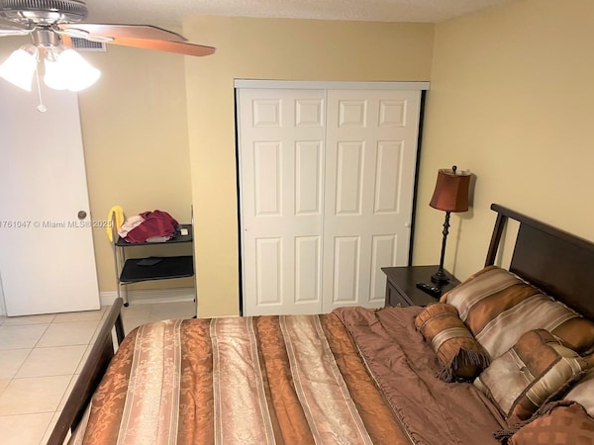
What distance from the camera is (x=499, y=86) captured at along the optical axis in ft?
9.03

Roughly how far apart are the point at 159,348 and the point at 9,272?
97.9 inches

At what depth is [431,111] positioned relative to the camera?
3.65m

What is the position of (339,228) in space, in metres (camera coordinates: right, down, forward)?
(0.34, 0.05, 3.89)

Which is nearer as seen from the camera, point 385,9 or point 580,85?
point 580,85

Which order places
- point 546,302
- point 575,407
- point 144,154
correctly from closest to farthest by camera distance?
point 575,407 < point 546,302 < point 144,154

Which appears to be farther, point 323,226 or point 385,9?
point 323,226

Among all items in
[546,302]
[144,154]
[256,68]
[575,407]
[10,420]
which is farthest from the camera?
[144,154]

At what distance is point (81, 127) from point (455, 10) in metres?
2.94

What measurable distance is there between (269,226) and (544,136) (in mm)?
2068

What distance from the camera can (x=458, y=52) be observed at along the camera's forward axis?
10.5 feet

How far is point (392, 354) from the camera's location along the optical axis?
2241 millimetres

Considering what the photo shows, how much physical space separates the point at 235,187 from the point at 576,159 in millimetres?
2276

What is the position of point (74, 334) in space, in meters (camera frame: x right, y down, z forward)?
(-1.78, 0.90, 3.86)

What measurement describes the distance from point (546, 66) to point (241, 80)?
6.47 feet

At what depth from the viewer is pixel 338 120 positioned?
3.64 m

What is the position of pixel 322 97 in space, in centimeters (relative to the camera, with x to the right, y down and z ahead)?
(19, -94, 358)

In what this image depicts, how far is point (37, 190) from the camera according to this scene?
3.91 m

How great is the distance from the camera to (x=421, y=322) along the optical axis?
2408mm

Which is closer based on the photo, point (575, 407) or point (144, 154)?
point (575, 407)

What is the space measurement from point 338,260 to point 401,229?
59cm

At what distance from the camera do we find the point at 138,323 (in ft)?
13.4

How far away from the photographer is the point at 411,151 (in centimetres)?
381
